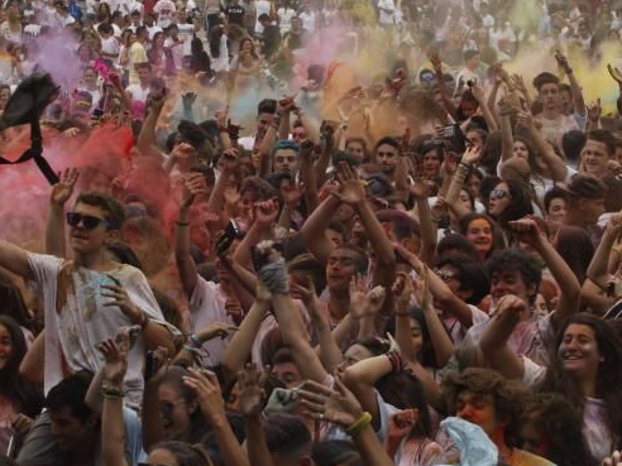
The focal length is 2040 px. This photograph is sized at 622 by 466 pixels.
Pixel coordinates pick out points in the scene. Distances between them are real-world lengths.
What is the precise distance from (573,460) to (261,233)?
285 centimetres

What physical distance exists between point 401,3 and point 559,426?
22.3 meters

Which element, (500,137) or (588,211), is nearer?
(588,211)

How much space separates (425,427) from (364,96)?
7896 mm

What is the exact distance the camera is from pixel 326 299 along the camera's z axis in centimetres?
789

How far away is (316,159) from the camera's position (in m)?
10.9

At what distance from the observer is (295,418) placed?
566 centimetres

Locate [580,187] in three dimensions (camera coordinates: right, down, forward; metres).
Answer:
(1.21, -0.20, 9.14)

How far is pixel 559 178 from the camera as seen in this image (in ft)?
35.5

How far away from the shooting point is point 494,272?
7383 mm

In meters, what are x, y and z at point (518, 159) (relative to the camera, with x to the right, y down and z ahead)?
(1.09, -0.38, 10.67)

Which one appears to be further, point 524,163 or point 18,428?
point 524,163

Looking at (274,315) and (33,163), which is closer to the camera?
(274,315)

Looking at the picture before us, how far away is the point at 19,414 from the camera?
6643 millimetres

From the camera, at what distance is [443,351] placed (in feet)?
22.7

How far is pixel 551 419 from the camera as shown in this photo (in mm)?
5813

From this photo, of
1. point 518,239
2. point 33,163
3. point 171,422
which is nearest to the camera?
point 171,422

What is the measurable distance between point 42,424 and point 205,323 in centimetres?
192

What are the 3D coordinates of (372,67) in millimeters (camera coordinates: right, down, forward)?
(541, -1461, 17927)

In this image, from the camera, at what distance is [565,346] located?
20.6ft

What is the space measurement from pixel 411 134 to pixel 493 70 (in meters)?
2.23

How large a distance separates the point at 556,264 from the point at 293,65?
34.9 ft

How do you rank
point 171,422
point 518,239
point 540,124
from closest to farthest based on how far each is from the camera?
point 171,422 < point 518,239 < point 540,124
